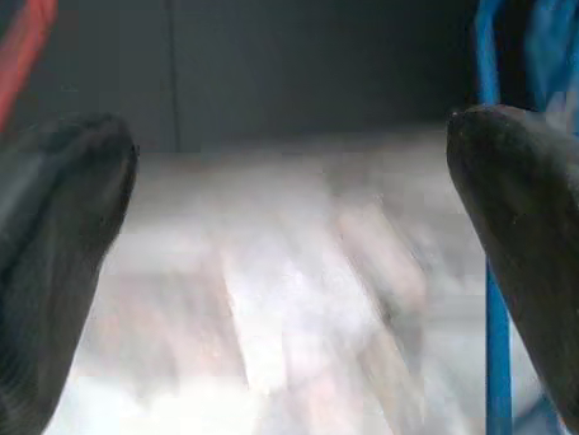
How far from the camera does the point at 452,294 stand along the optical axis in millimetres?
1020

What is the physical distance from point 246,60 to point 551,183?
2.461ft

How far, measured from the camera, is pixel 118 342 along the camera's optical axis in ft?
2.857

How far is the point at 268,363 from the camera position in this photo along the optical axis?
2.884 ft

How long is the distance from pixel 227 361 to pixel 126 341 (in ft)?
0.578

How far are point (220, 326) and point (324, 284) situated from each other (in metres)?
0.219

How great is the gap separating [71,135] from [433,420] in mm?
878

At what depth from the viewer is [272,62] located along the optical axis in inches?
30.96

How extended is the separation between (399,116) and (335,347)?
0.421 metres

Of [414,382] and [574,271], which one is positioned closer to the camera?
[574,271]

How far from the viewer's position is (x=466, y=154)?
0.093m

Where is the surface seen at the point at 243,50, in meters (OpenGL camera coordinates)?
(-0.072, 0.256, -0.763)

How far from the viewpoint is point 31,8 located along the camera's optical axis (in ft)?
1.918

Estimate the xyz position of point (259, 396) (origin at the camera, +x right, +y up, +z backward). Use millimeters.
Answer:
(-49, -285, -839)

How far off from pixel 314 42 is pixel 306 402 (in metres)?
0.572

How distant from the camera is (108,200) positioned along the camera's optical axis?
0.086 metres

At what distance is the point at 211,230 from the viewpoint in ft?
3.512

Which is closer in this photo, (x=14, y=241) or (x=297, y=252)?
(x=14, y=241)

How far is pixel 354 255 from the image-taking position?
106.4 cm

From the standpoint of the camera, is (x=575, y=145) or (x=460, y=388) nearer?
(x=575, y=145)

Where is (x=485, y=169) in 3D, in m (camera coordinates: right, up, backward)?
(0.033, 0.008, -0.086)
